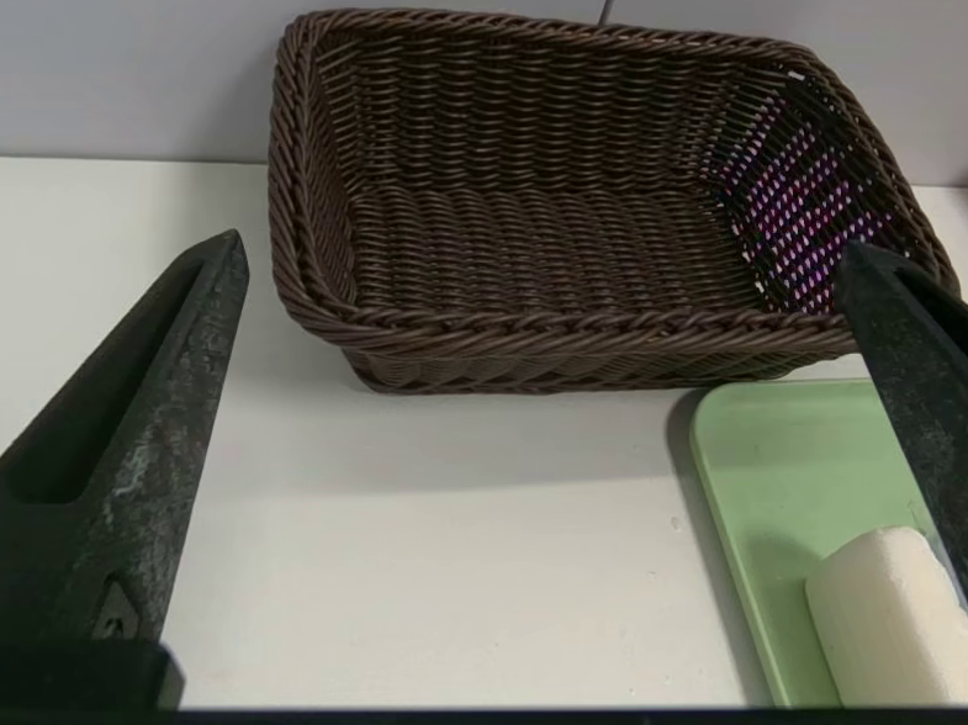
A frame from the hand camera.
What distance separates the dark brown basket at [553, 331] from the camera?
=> around 29.6 cm
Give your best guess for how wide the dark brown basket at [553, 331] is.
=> around 19.1 cm
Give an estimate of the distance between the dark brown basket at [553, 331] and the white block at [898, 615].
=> around 16.6 cm
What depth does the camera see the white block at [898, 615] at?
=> around 29.2 cm
